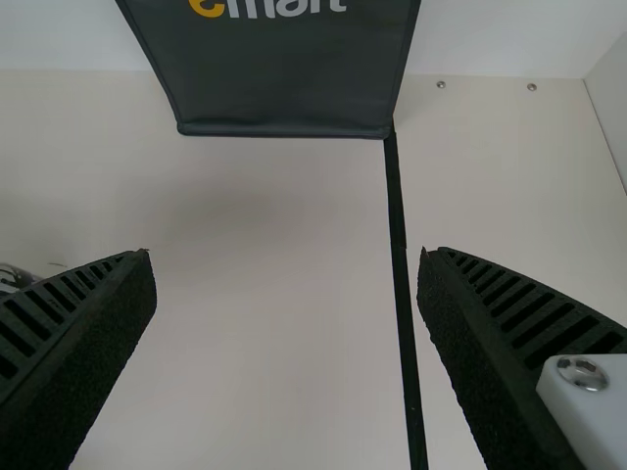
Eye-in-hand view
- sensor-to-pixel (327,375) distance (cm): 40
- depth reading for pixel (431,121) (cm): 55
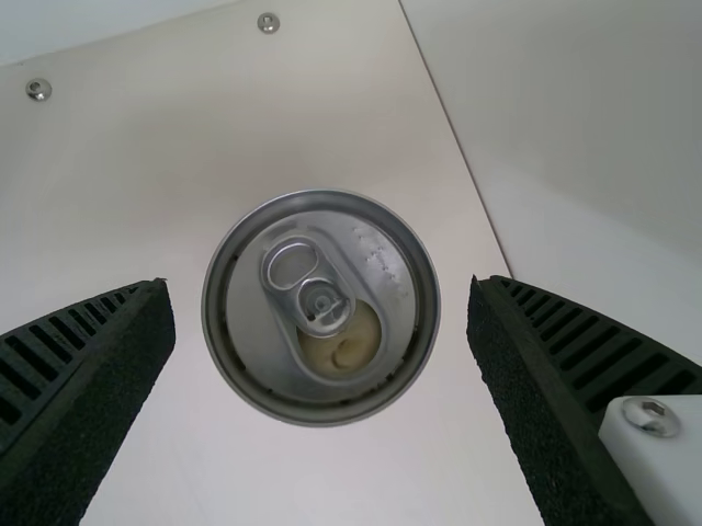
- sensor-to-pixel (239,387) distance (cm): 23
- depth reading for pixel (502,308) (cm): 10
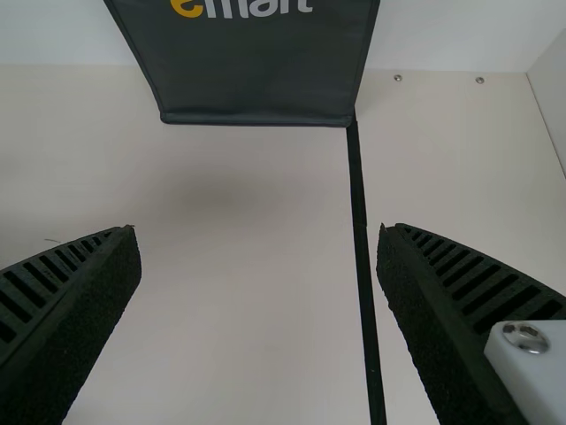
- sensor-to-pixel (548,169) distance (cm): 51
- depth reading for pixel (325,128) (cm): 54
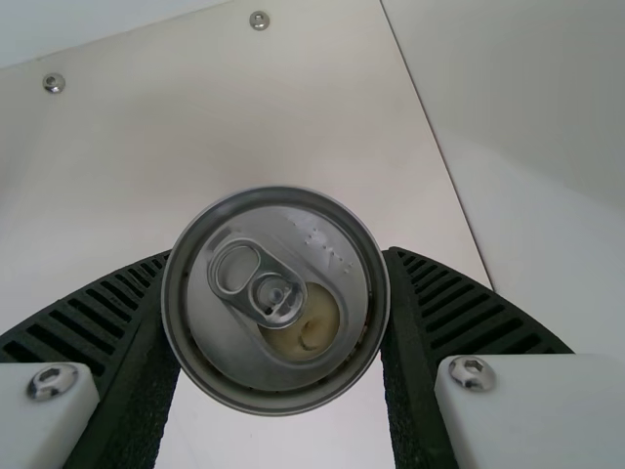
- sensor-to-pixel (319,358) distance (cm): 9
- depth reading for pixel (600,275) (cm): 23
